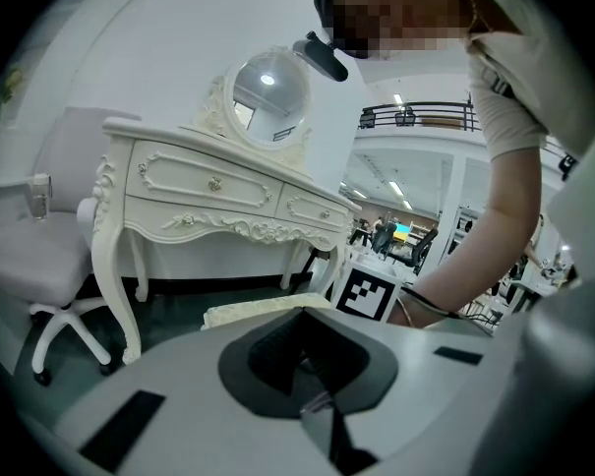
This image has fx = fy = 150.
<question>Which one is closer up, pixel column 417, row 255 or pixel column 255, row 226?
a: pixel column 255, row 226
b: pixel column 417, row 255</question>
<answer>a</answer>
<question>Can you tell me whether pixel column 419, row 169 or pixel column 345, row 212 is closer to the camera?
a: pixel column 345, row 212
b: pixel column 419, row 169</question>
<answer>a</answer>
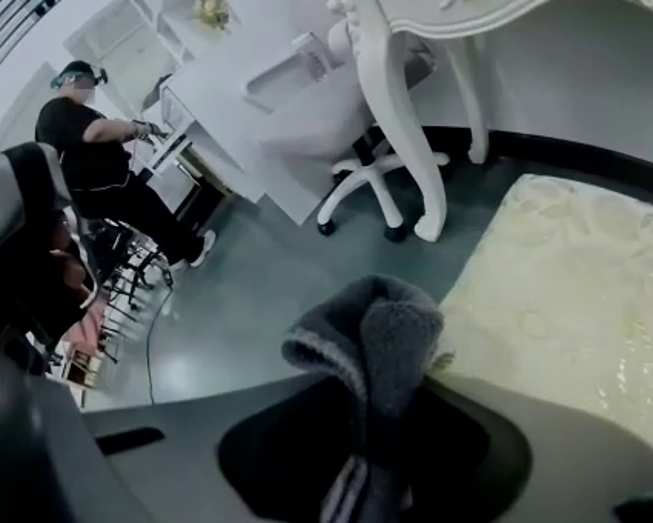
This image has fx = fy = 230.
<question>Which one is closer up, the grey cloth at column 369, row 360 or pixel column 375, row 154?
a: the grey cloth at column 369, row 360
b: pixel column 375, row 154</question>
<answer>a</answer>
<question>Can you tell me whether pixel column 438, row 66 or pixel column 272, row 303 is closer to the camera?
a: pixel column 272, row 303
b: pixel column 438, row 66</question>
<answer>b</answer>
